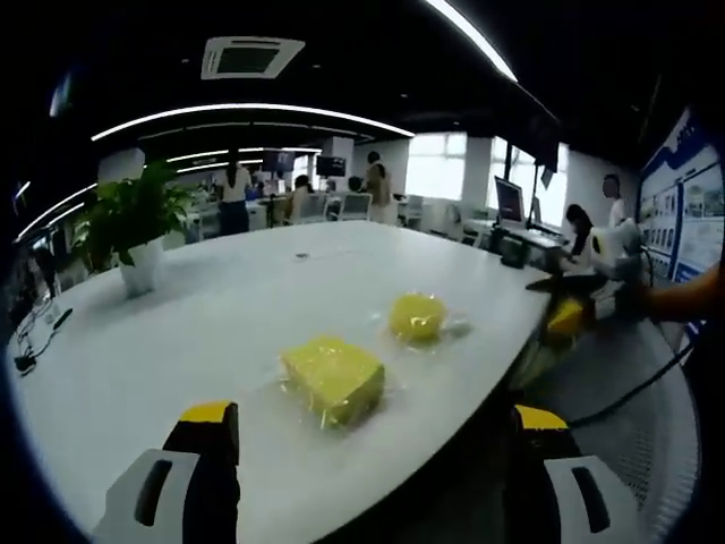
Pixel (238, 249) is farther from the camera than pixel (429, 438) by 21 inches.
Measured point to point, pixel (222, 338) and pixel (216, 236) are 119 inches apart.
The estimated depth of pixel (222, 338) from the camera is 12 inches.
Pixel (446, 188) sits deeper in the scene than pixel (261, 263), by 167 inches.
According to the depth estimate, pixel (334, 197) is 99 inches from the camera.
